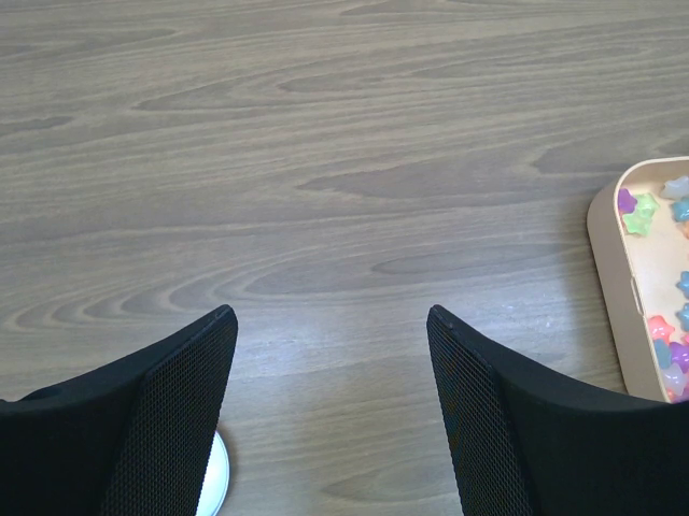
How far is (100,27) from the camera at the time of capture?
0.370 metres

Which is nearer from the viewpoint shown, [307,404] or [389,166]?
[307,404]

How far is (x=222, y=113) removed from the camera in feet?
1.145

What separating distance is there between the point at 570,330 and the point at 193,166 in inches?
12.42

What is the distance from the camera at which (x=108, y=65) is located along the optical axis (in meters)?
0.361

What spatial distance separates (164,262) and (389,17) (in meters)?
0.286

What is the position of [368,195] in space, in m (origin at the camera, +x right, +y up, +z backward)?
(0.017, 0.053, -0.332)

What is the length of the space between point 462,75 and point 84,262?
0.341 metres

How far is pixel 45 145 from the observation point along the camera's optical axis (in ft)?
1.121

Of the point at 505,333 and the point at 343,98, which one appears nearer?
the point at 505,333

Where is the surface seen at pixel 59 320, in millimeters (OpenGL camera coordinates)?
(-212, -43, -307)

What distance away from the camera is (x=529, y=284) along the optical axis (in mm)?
315

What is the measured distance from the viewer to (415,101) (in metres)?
0.352

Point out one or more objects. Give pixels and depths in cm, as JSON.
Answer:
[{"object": "white round disc", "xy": [215, 475], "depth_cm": 27.5}, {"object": "candies", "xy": [642, 214], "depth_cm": 31.9}, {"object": "beige tray", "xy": [605, 231], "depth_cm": 29.5}]

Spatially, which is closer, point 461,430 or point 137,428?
point 137,428

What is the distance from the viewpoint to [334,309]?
1.017ft

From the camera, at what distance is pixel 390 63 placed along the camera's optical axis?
0.361 metres

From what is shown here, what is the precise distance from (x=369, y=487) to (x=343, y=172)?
0.231 meters
